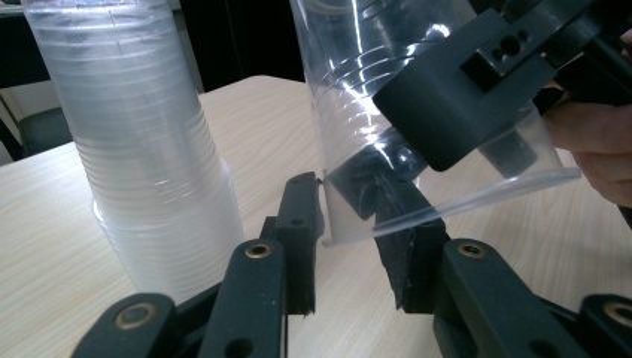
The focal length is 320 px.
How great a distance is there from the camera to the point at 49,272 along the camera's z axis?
0.813 ft

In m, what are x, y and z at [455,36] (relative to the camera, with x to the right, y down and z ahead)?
(0.028, -0.029, 0.065)

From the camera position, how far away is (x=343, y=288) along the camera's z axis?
0.228 m

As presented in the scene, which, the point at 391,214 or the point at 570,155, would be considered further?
the point at 570,155

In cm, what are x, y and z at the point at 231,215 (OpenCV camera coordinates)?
(-4.9, 2.1, 18.7)

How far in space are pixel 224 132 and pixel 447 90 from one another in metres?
0.409

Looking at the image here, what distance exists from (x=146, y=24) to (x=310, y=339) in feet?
0.609

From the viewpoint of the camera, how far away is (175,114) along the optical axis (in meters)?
0.144

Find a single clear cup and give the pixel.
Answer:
(358, 73)

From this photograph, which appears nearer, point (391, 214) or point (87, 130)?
point (391, 214)

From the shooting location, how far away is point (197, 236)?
0.552ft

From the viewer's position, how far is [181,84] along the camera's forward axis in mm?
144

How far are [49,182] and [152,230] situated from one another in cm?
29.5

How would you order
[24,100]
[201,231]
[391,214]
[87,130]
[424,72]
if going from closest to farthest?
[424,72], [391,214], [87,130], [201,231], [24,100]

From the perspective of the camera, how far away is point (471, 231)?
27.1 centimetres

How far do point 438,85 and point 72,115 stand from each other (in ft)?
0.462

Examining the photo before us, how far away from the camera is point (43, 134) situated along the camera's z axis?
99.3 centimetres

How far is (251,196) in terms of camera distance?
1.055 feet
